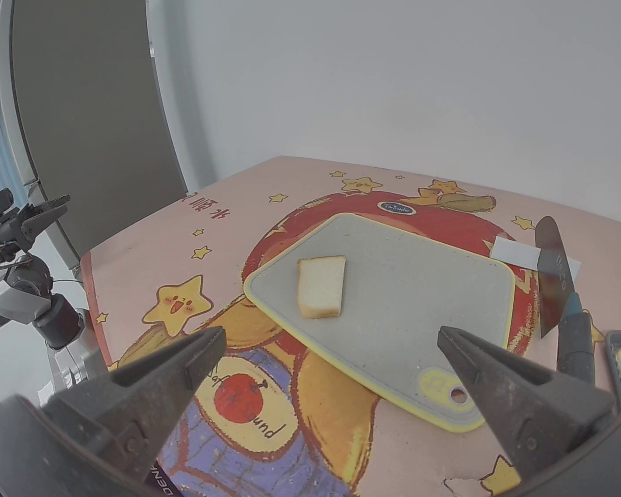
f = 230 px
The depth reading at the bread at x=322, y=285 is 22.9 cm.
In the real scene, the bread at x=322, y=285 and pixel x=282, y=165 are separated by 46.5 cm, point to point.
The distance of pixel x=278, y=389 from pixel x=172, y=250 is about 27.3 cm.
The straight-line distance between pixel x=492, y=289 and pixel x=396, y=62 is 45.2 cm.
